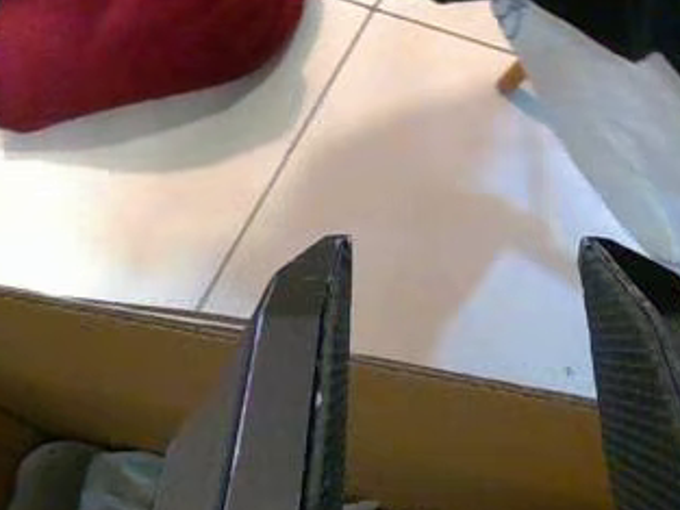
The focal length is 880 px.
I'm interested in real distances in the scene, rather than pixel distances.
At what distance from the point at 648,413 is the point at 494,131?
31.59 inches

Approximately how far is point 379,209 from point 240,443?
0.771 metres

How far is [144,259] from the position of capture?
84.6 centimetres

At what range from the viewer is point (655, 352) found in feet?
0.278

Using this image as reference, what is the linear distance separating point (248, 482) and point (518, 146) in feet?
2.665

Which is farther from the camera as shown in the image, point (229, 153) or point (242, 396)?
point (229, 153)

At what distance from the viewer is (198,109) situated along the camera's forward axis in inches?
35.78

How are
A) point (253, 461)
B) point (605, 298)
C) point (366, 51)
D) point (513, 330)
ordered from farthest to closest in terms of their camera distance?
1. point (366, 51)
2. point (513, 330)
3. point (605, 298)
4. point (253, 461)

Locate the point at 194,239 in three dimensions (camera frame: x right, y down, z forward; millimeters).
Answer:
(-136, -16, 850)

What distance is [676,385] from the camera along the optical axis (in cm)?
8.0

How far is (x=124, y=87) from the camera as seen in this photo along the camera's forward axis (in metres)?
0.878

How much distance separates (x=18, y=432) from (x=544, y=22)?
0.421m

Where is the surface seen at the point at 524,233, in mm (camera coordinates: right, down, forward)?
(172, -21, 820)

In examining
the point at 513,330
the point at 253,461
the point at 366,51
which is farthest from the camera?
the point at 366,51

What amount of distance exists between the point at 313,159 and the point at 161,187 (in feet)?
0.493

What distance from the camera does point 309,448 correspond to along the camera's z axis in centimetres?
7.7

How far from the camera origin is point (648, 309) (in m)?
0.089

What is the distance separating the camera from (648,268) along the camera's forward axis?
9.8 cm

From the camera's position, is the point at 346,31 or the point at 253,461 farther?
the point at 346,31

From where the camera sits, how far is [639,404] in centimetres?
8.8

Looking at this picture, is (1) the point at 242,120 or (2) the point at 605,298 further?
(1) the point at 242,120

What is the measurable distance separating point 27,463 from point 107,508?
76mm

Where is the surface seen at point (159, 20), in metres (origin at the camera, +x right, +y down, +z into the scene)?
(-0.170, -0.223, 0.831)
